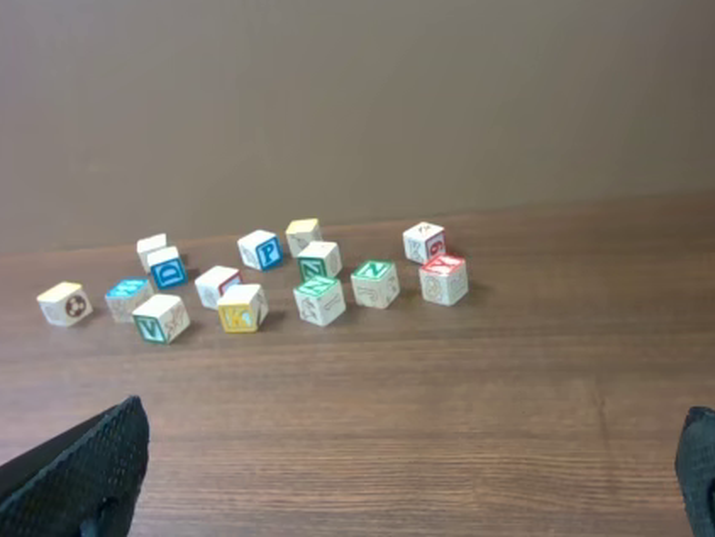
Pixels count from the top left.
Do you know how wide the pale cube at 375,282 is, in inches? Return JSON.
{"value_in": 1.6}
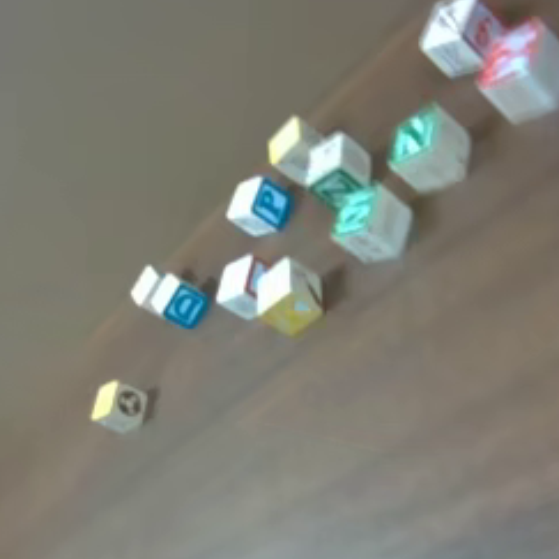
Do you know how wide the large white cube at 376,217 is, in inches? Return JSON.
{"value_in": 1.6}
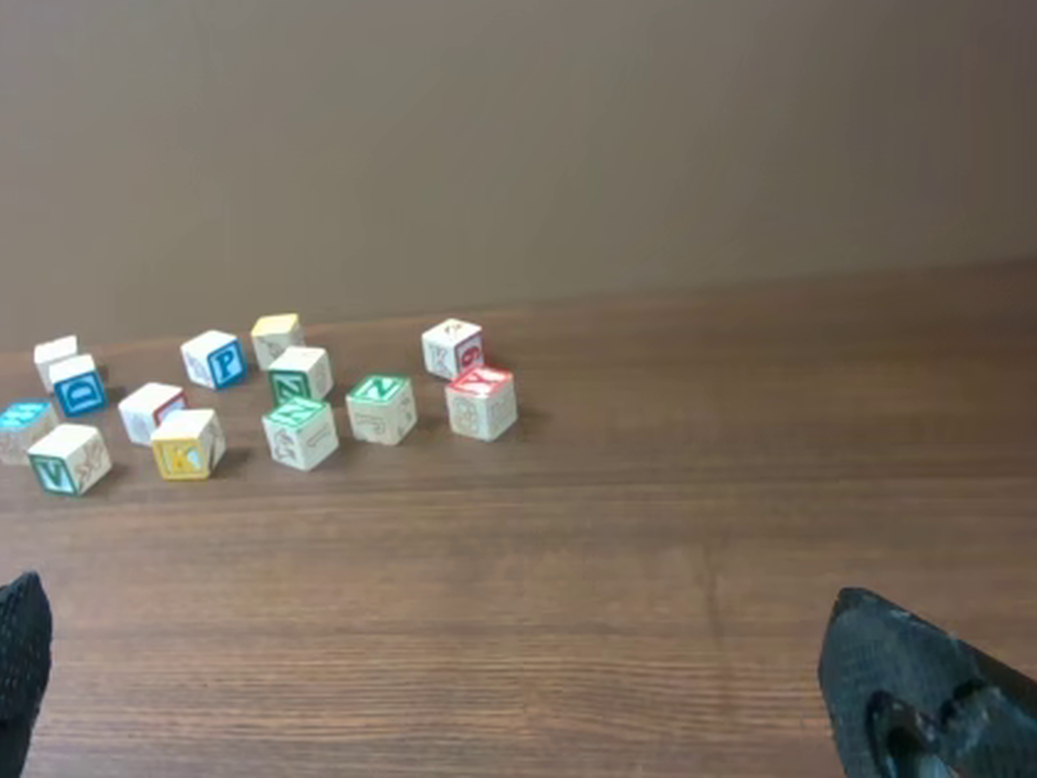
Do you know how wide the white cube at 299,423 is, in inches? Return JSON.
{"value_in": 1.6}
